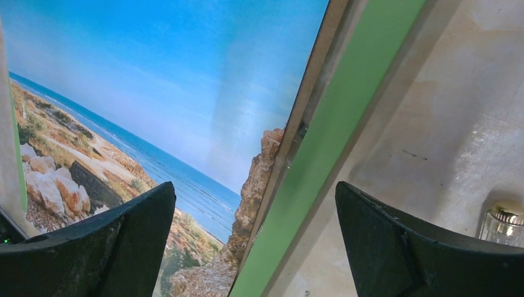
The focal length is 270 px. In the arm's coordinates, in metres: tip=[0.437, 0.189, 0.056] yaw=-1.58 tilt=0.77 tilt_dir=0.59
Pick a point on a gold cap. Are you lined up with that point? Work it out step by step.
Gold cap: at (507, 210)
Where the gripper would land if lowered vertically: (280, 169)
Gap right in the image ≈ 0.118 m
Gap up in the image ≈ -0.001 m
Image right, in the arm's axes = (cos(yaw), sin(yaw)) = (cos(-1.58), sin(-1.58)) = (-0.009, -1.000)
Image up, in the arm's axes = (-sin(yaw), cos(yaw)) = (1.000, -0.009)
Move = gap right · image right + gap up · image up = 0.118 · (-0.009, -1.000) + (-0.001) · (1.000, -0.009) = (-0.002, -0.118) m
New position = tip + move = (0.437, 0.189) + (-0.002, -0.118) = (0.435, 0.071) m
Length of the move = √((-0.002)² + (-0.118)²) = 0.118 m
Lined up (within 0.02 m)? 0.118 ≥ 0.02, so no
